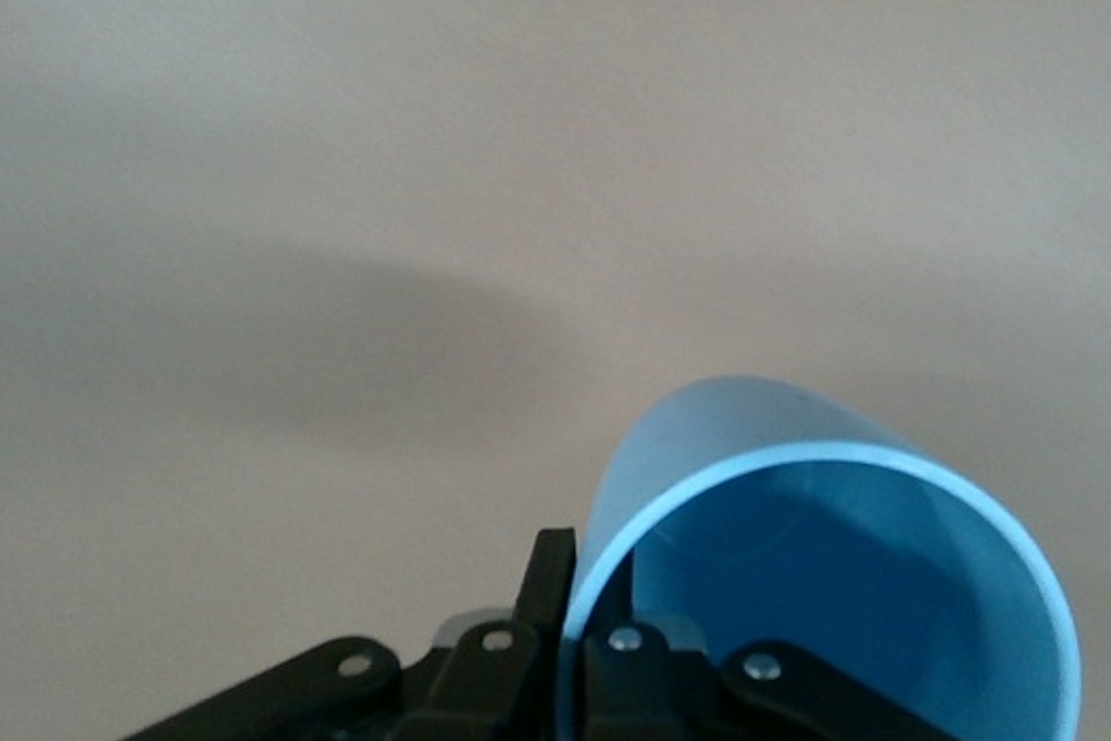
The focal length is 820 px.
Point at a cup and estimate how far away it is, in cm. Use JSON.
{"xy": [769, 515], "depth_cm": 23.5}
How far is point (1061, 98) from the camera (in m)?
0.336
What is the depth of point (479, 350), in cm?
33.2
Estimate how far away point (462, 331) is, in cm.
33.1
